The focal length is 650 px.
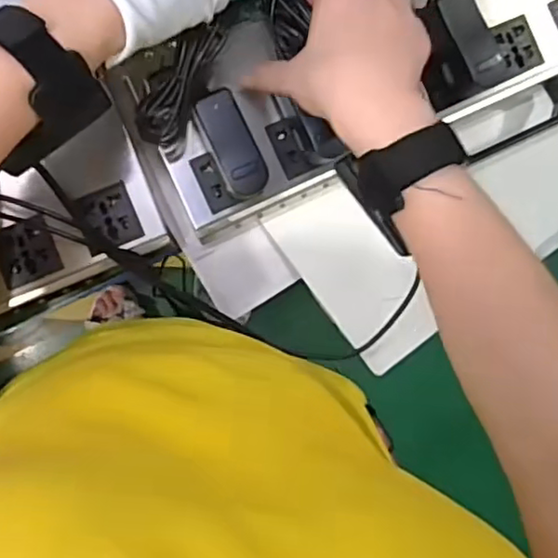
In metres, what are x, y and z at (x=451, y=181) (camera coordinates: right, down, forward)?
(0.086, -0.051, 0.322)

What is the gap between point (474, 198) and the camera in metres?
0.321

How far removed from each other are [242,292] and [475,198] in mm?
235

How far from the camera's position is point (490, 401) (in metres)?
0.320

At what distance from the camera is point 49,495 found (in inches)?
8.38

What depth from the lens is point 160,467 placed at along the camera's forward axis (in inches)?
9.23

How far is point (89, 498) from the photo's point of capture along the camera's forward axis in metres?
0.211

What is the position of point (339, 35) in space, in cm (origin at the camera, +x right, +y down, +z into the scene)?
(3.4, -13.8, 34.8)

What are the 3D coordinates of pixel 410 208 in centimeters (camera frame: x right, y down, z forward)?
(6.6, -3.8, 32.7)

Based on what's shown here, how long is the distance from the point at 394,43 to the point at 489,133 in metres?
0.208

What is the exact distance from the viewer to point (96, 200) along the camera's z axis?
1.482ft

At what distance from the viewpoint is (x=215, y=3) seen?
36.5 cm

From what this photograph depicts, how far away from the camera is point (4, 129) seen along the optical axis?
0.281 m

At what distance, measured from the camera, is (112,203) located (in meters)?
0.455

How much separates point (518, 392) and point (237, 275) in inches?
10.02
